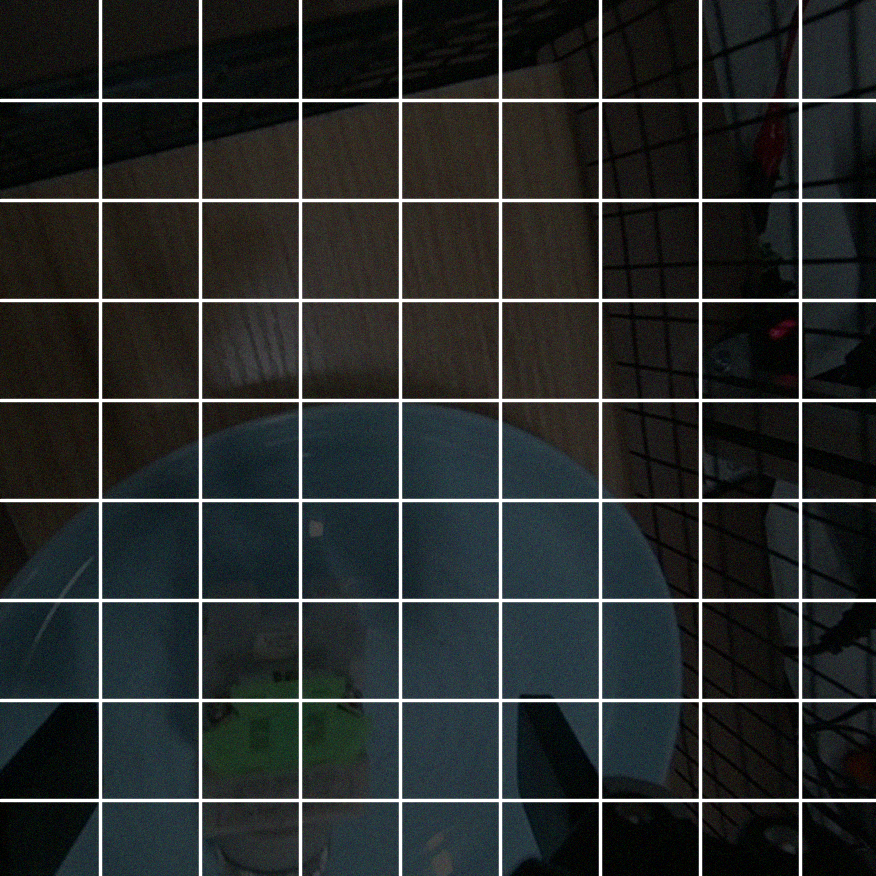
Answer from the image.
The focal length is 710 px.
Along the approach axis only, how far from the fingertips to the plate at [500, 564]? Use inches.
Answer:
1 in in the pointing direction.
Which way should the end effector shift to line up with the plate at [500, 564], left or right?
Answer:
Easy: right.
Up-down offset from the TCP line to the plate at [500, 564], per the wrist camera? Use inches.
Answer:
You need 1 in up.
